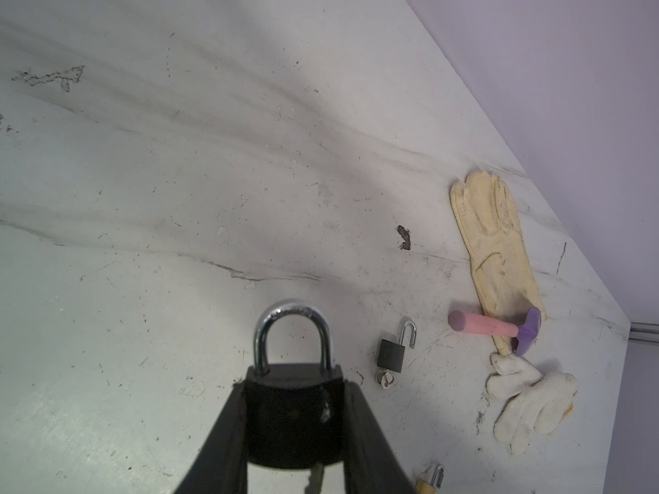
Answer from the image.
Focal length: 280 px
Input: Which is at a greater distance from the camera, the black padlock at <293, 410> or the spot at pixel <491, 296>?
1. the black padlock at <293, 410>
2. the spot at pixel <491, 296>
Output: 2.
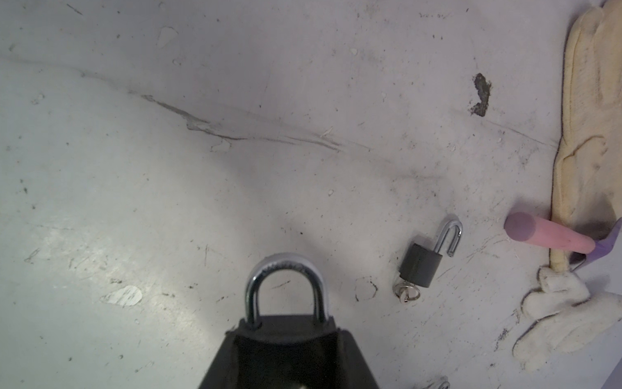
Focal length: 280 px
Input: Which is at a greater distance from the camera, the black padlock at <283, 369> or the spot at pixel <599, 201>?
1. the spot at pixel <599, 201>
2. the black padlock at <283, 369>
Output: 1.
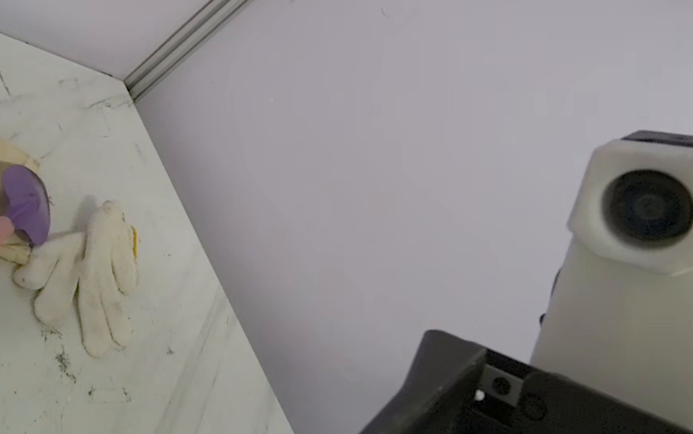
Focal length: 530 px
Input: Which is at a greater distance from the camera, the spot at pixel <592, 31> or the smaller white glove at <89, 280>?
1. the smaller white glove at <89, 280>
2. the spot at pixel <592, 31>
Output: 2.
